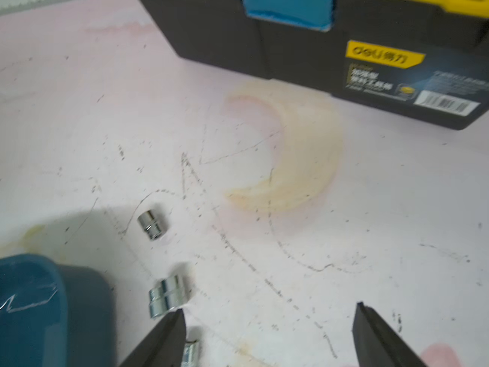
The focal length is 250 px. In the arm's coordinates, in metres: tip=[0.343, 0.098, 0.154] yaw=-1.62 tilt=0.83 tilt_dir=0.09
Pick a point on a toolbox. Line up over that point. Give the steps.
Toolbox: pixel (419, 38)
Spot straight below the gripper: (290, 300)
Error right in the picture ≈ 0.094 m
Error up in the picture ≈ 0.155 m
Picture right, in the arm's axes = (cos(yaw), sin(yaw)) = (cos(-1.62), sin(-1.62)) = (-0.049, -0.999)
Picture up, in the arm's axes = (-sin(yaw), cos(yaw)) = (0.999, -0.049)
Move = error right · picture right + error up · picture up = 0.094 · (-0.049, -0.999) + 0.155 · (0.999, -0.049) = (0.150, -0.102) m
Target = tip + move = (0.343, 0.098) + (0.150, -0.102) = (0.493, -0.004) m
Length of the move = √(0.150² + (-0.102)²) = 0.181 m
Already lined up (within 0.02 m)? 0.181 ≥ 0.02, so no
